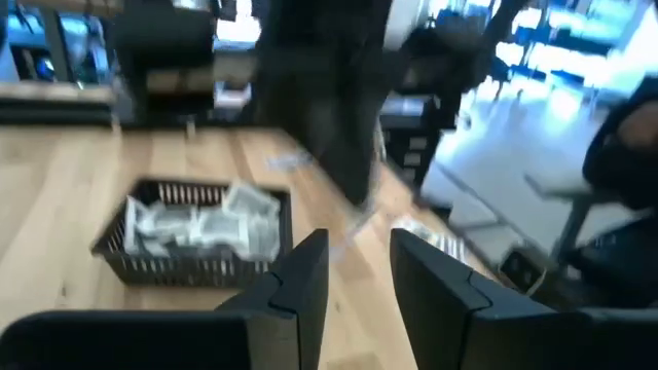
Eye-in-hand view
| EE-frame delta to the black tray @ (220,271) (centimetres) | 11 left, 11 down, 15 forward |
